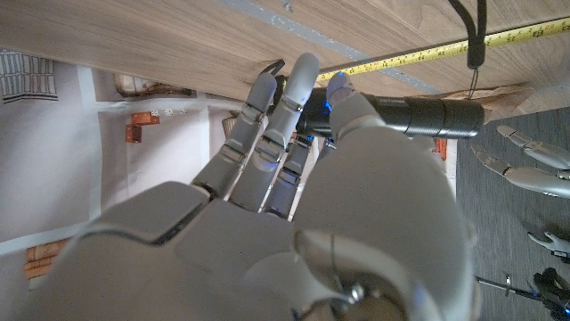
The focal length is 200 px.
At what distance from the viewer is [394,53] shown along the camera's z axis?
0.310m

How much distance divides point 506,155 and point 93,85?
2246 millimetres

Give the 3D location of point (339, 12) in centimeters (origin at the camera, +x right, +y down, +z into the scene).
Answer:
(6.1, -16.9, 23.4)

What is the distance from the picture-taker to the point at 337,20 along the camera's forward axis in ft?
0.808

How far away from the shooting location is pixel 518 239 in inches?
54.63

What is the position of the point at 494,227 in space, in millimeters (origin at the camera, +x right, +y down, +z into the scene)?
(1548, 420, 1486)

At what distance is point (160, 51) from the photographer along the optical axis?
30.3cm

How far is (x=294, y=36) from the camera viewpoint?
0.272 m

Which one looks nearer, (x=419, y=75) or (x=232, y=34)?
(x=232, y=34)

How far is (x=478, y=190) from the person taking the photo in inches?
61.74

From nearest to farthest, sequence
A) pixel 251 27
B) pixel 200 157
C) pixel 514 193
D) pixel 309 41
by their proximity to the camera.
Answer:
pixel 251 27, pixel 309 41, pixel 200 157, pixel 514 193

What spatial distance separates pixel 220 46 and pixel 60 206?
0.368m

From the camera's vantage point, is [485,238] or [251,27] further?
[485,238]

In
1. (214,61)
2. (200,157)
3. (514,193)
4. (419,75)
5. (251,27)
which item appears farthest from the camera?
(514,193)

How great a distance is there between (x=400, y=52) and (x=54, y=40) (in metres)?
0.504

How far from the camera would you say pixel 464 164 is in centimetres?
164.4

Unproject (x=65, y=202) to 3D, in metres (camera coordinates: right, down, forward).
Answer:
(-0.382, 0.056, 0.339)

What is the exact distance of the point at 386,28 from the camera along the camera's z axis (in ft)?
0.852

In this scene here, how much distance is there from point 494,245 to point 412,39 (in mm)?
1953

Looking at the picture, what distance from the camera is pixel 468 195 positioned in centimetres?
161.1

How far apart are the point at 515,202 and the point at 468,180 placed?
28.3 centimetres

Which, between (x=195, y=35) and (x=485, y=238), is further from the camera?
(x=485, y=238)

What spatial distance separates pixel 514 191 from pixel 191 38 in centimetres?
211.6
